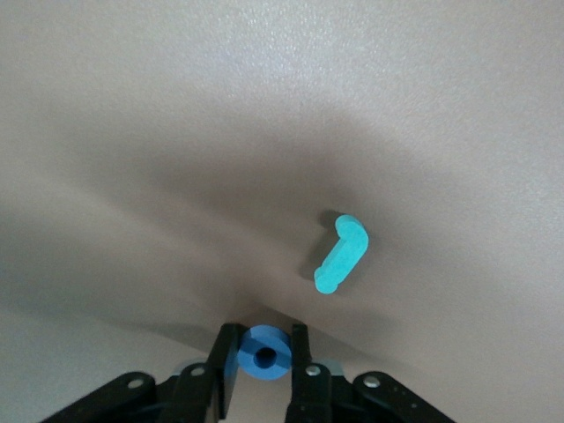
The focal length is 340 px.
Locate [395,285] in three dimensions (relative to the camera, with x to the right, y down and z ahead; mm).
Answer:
(48, 31, 148)

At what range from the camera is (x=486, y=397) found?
0.166 meters

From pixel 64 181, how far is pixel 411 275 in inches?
5.83

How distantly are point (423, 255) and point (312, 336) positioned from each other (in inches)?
2.41

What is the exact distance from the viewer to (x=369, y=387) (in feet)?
0.347

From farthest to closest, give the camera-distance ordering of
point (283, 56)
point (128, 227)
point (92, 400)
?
point (128, 227)
point (283, 56)
point (92, 400)

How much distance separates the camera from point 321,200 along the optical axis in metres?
0.137

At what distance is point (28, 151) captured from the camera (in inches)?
5.19

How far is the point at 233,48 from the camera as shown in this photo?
0.394 feet

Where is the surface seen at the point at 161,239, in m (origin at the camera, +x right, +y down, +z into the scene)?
(-0.051, 0.010, 0.142)

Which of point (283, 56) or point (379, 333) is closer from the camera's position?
point (283, 56)

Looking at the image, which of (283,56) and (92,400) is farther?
(283,56)

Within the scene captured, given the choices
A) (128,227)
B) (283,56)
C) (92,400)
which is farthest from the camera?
(128,227)

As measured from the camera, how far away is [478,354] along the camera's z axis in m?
0.159

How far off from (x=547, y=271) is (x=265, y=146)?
0.131 m

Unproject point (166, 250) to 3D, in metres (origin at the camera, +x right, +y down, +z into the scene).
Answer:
(-0.050, 0.015, 0.144)

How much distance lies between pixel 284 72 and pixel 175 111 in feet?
0.140

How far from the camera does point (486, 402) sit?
0.549 feet

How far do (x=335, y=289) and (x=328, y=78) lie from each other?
0.281ft

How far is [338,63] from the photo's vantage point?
12.1 centimetres

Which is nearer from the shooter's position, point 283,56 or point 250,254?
point 283,56

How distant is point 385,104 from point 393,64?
14mm

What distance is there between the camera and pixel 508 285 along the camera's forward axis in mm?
148
